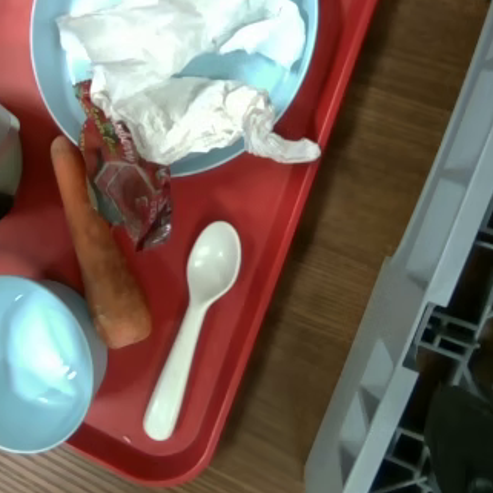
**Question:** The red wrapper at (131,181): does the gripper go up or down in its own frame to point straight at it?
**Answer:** Down.

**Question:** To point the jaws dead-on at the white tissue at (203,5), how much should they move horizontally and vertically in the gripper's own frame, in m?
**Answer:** 0.006 metres to the right; 0.067 metres up.

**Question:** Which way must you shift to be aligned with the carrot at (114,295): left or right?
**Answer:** Left.

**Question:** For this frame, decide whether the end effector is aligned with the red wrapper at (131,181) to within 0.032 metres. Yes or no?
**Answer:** No.

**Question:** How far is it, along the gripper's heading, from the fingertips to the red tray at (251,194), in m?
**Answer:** 0.223 metres.

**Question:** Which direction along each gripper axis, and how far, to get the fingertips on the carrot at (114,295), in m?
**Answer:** 0.048 metres to the left; 0.099 metres down; 0.193 metres forward.

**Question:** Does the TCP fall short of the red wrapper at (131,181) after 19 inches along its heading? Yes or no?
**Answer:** No.

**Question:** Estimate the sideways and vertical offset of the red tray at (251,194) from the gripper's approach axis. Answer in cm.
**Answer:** 3.7 centimetres to the right; 4.2 centimetres down.

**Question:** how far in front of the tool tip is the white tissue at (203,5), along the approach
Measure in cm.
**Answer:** 23.0 centimetres.

